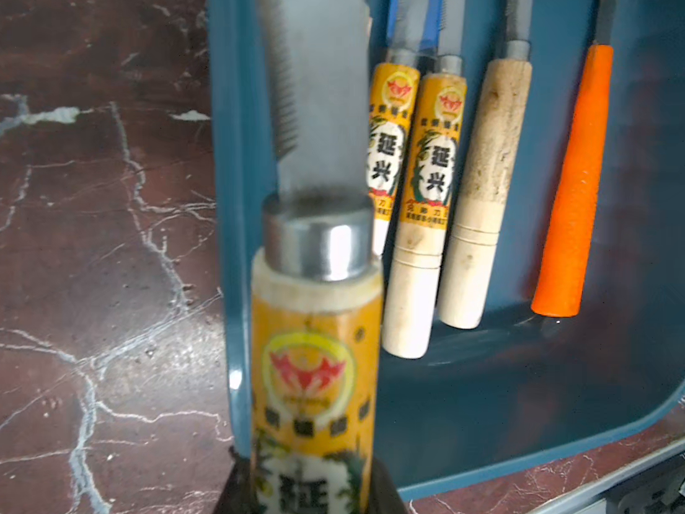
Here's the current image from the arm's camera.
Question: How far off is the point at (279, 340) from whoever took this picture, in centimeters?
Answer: Depth: 6.1 centimeters.

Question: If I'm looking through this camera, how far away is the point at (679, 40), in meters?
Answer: Estimated at 0.229 meters.

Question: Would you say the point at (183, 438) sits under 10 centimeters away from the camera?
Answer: no

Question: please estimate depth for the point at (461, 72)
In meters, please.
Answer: The point at (461, 72) sits about 0.195 meters away.

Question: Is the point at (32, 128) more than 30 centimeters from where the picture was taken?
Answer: no

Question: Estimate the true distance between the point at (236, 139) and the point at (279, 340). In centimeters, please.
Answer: Roughly 7.2 centimeters in a straight line.

